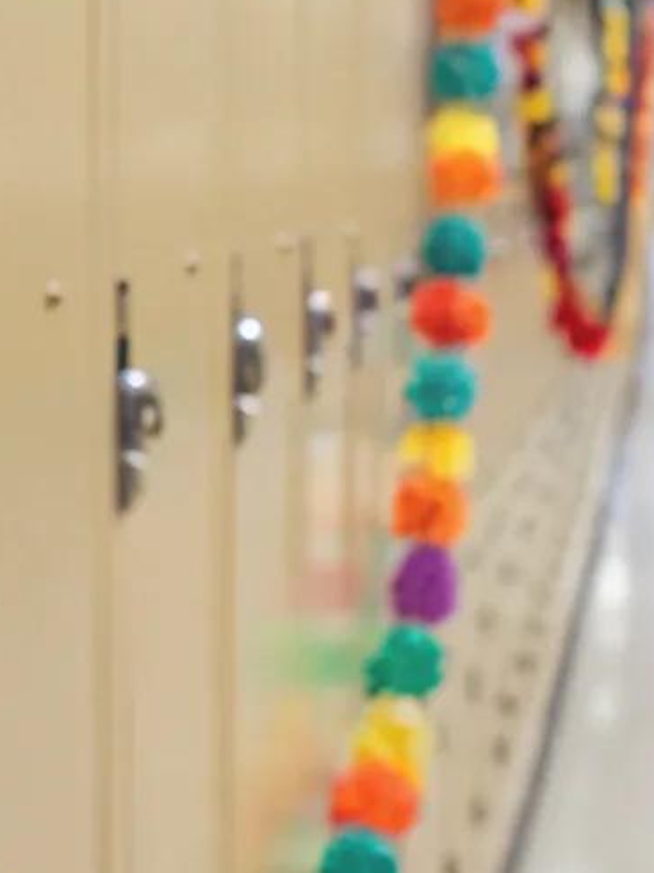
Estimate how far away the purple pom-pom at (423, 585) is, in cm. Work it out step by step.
Endpoints: (424, 543), (424, 626)
Physical size ≈ 12.0 cm
Apparent size = 626 - 543 = 83 px
Focal length ≈ 2410 px
Depth = focal length * physical size / apparent size = 2410 * 12.0 / 83 = 348.4 cm
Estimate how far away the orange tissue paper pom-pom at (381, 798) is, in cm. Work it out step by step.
Endpoints: (332, 798), (420, 798)
Physical size ≈ 11.1 cm
Apparent size = 420 - 332 = 88 px
Depth = focal length * physical size / apparent size = 2410 * 11.1 / 88 = 304.0 cm
